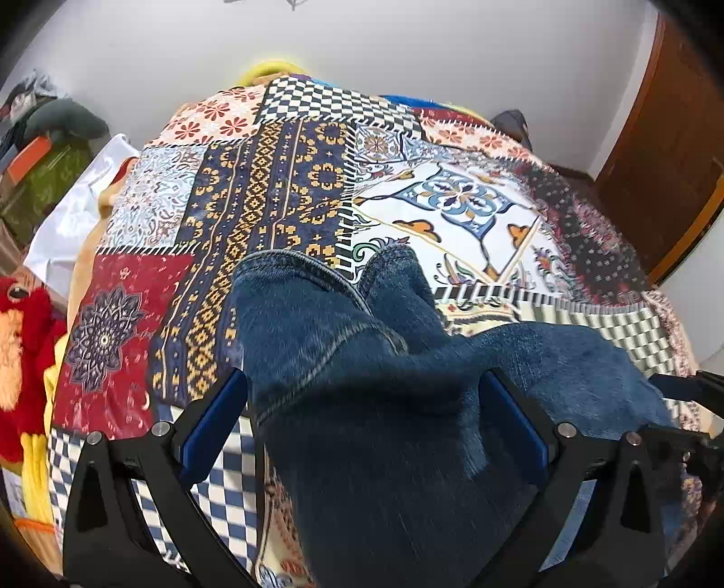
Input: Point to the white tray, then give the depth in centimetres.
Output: not in view
Input: Point to a patchwork bedspread, then give the depth in centimetres.
Output: column 281, row 190, 27 centimeters
